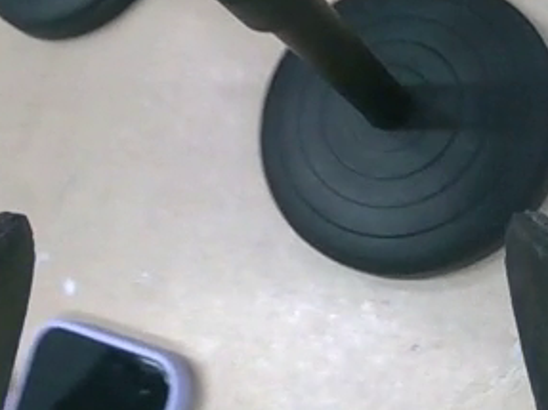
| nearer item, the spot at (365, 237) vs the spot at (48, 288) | the spot at (365, 237) |
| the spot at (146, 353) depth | 322 mm |
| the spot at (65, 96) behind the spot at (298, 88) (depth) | 69 mm |
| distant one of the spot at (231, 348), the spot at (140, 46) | the spot at (140, 46) |
